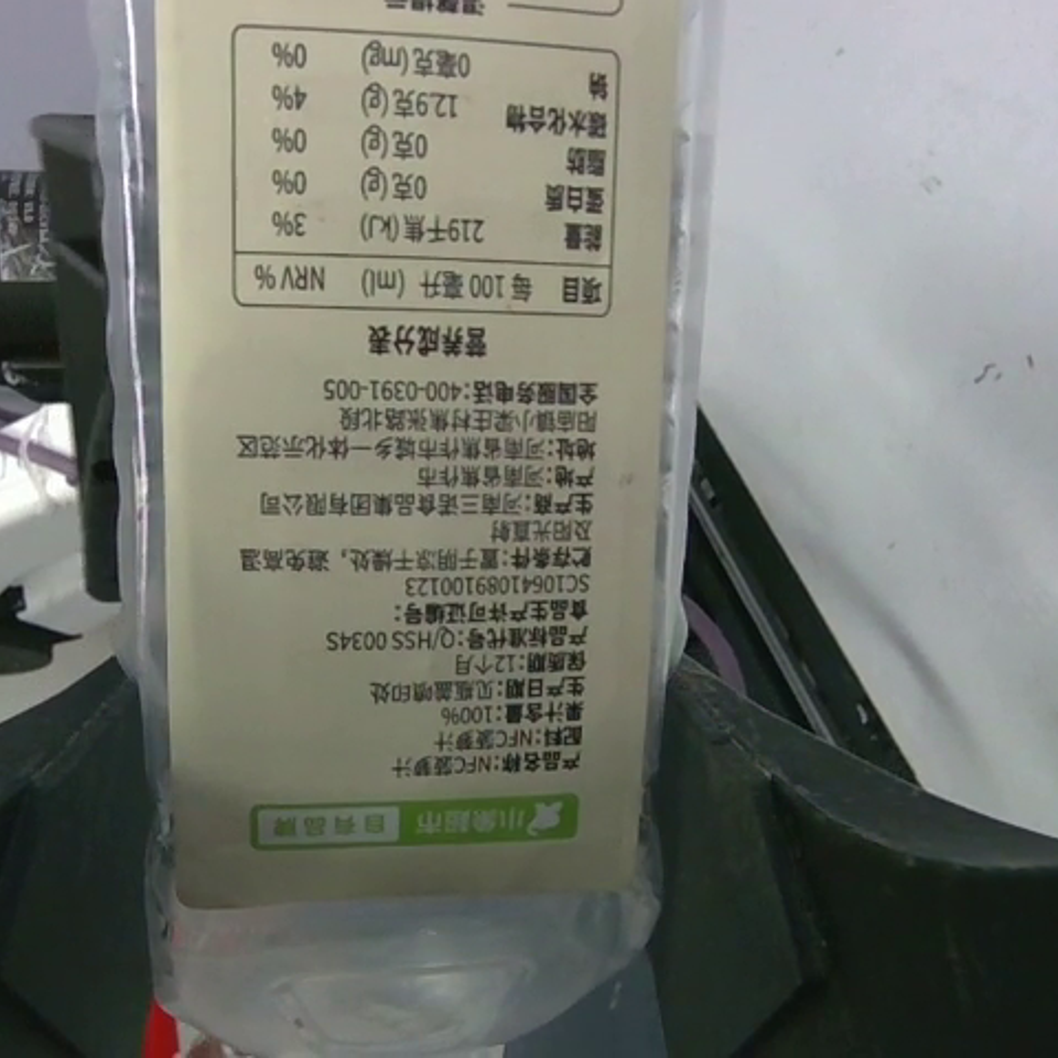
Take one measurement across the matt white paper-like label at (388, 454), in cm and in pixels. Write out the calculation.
Physical span ≈ 5.4 cm
Opposite edges: (166, 454), (657, 454)
Span in pixels = 657 - 166 = 491 px
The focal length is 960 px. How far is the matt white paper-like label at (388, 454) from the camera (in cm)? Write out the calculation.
Distance = focal length * physical span / span in pixels = 960 * 5.4 / 491 = 10.6 cm
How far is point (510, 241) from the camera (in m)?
0.103
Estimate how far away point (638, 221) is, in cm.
10.5
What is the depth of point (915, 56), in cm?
38.2
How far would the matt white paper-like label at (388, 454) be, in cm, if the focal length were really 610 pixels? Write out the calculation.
Distance = focal length * physical span / span in pixels = 610 * 5.4 / 491 = 6.7 cm
